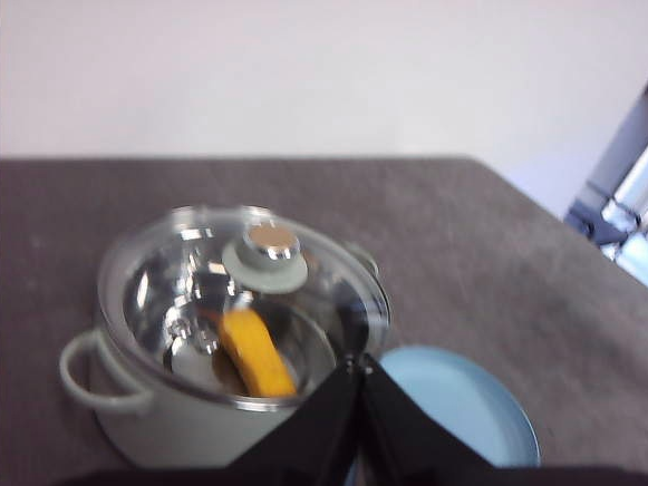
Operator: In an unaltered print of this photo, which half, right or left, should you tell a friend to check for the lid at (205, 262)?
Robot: left
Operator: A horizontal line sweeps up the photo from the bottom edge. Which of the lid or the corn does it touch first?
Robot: the corn
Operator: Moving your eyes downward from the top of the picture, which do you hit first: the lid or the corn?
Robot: the lid
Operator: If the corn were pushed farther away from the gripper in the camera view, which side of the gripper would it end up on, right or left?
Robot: left
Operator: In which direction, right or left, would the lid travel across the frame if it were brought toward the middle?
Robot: right
